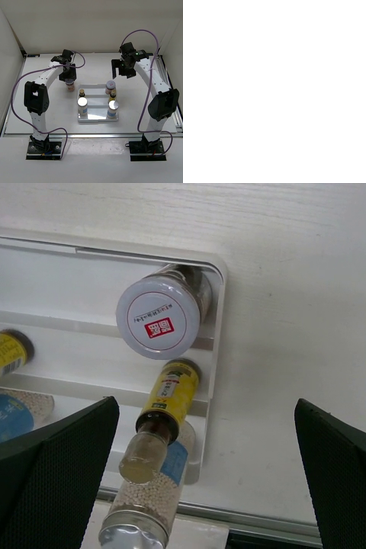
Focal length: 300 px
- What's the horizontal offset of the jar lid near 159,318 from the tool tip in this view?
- left by 3.7 cm
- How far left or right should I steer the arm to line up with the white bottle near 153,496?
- left by 5.2 cm
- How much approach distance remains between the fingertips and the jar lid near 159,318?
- 8.3 cm
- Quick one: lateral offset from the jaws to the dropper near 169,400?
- left by 3.7 cm
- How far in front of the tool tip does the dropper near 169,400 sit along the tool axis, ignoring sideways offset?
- 6.2 cm
